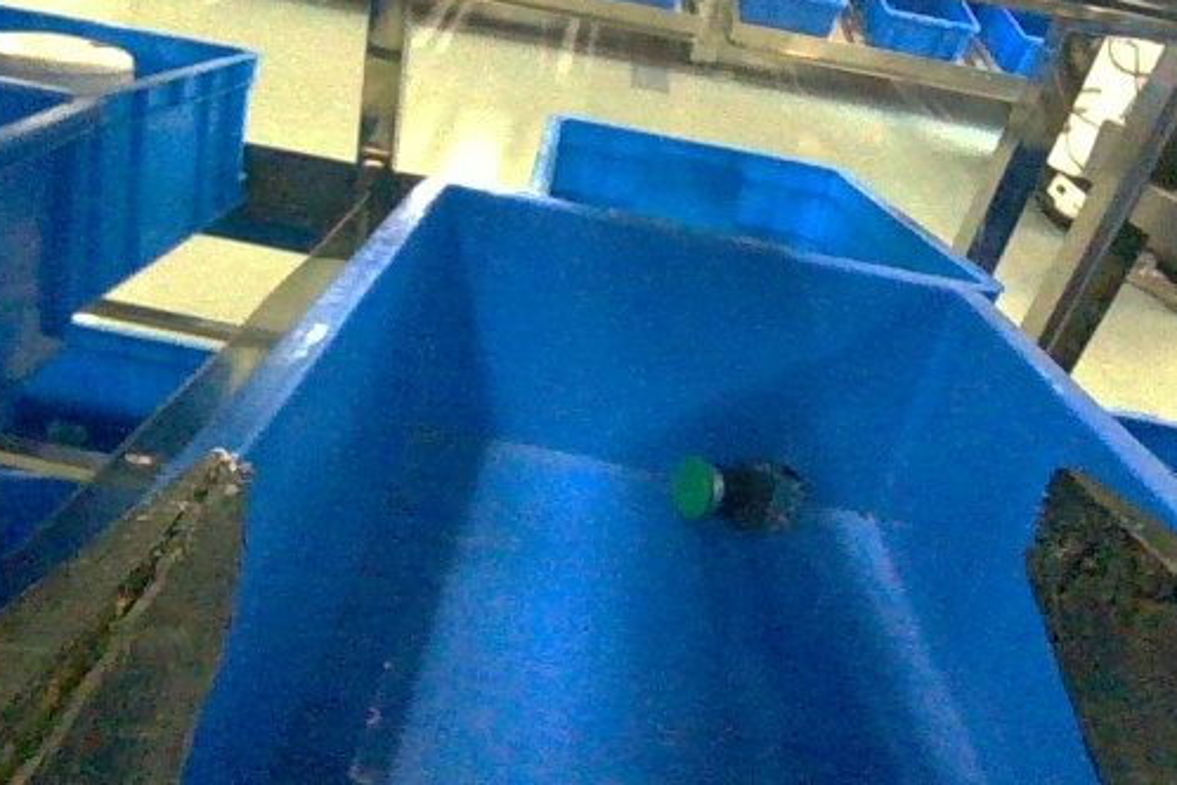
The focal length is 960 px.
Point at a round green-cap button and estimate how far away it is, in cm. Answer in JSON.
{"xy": [700, 481], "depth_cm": 59.0}
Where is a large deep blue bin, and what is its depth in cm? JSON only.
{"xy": [483, 627], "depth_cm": 48.4}
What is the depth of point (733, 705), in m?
0.469
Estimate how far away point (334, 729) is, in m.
0.410
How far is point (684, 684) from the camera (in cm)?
47.5
